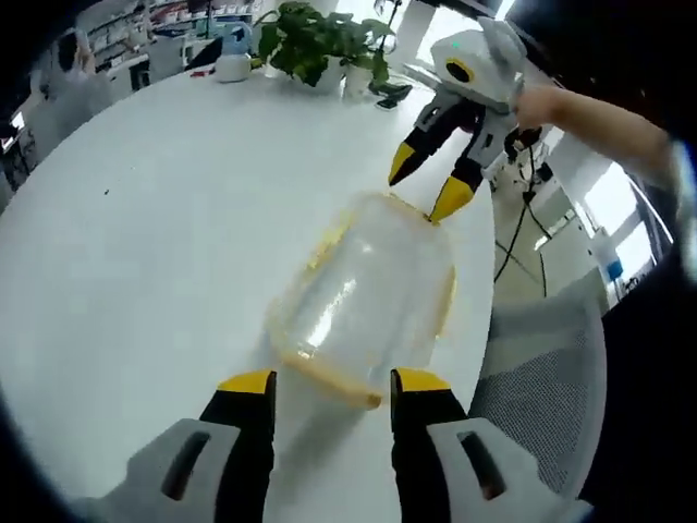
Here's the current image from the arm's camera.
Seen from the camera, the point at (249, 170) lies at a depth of 28.8 centimeters.
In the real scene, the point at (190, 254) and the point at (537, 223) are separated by 380.5 centimeters, point to point.
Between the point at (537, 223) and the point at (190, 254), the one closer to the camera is the point at (190, 254).
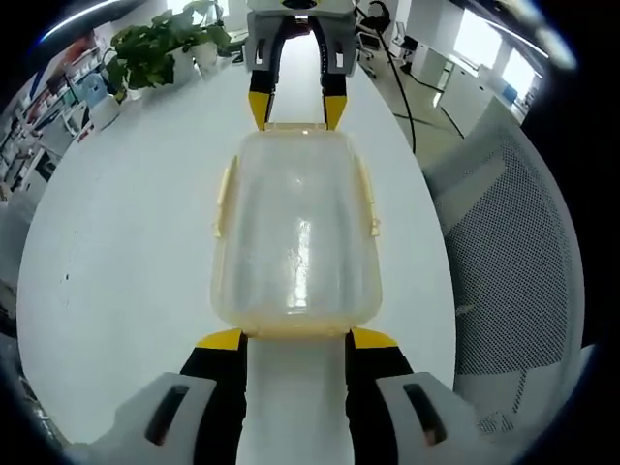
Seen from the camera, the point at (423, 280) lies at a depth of 19.6 centimeters.
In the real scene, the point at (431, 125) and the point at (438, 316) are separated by 228.4 centimeters, point to point.
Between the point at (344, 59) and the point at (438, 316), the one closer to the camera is the point at (344, 59).
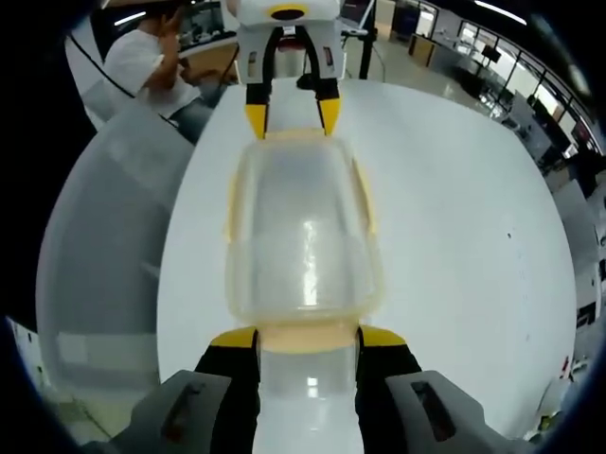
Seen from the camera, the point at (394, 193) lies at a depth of 26.2 centimeters.
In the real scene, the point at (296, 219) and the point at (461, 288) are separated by 23.6 centimeters, point to point.
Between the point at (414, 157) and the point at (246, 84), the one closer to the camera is the point at (246, 84).
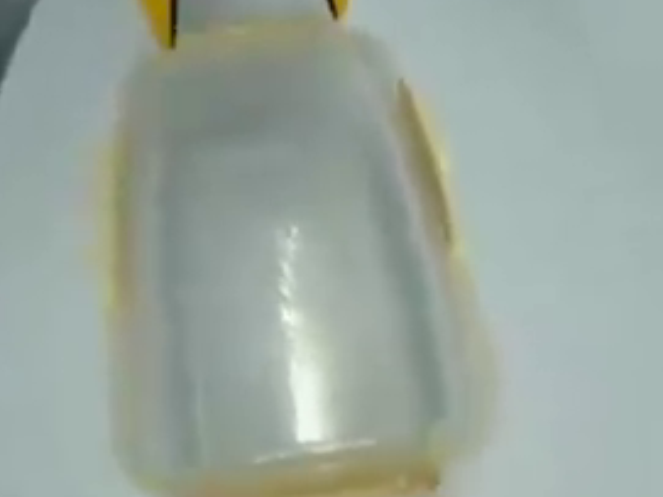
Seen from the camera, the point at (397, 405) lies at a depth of 20.2 centimeters.
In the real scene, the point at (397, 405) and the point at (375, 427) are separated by 1.3 centimeters, point to point.
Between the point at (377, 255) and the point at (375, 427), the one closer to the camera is the point at (375, 427).
